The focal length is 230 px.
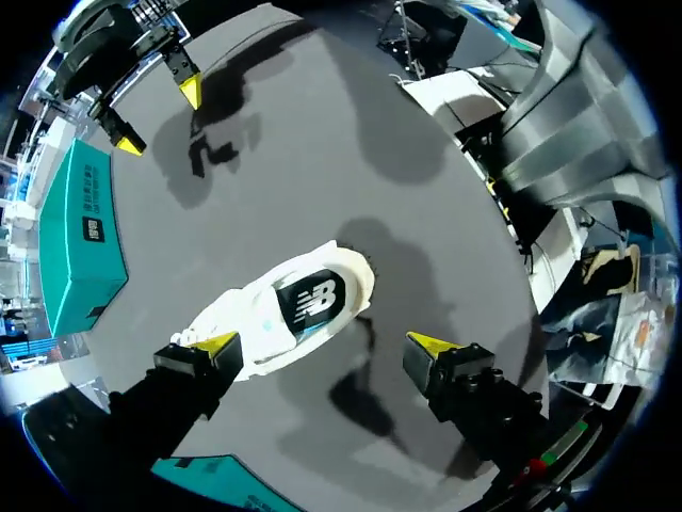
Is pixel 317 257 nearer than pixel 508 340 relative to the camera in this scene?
Yes

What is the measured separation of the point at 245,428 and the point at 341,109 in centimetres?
54.4

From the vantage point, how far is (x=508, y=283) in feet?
0.890

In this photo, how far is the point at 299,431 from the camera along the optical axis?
0.272 metres

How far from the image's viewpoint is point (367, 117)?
29.9 cm

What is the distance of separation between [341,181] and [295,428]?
14.81 inches

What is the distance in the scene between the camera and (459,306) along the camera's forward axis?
0.274 meters

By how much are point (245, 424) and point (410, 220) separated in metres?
0.410

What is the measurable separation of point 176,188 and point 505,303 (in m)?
0.570

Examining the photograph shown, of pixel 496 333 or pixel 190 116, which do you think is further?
pixel 190 116

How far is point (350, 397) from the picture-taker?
273 mm

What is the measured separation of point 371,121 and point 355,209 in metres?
0.148

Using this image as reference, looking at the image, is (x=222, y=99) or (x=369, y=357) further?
(x=222, y=99)

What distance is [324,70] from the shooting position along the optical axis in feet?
1.015

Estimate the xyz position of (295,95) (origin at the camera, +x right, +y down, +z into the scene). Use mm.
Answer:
(-60, -267, 308)

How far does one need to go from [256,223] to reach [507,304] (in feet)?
1.313

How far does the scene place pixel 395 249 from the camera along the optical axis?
28.4 cm

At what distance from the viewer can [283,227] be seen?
0.293m

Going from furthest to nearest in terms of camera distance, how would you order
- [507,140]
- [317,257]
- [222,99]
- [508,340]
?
1. [507,140]
2. [222,99]
3. [508,340]
4. [317,257]

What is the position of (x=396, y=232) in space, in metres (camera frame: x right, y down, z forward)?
(0.085, -0.029, 0.286)

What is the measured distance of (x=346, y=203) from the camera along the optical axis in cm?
29.1

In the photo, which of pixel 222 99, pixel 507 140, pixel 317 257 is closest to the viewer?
pixel 317 257

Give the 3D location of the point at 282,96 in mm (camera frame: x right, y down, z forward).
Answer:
(-83, -268, 309)
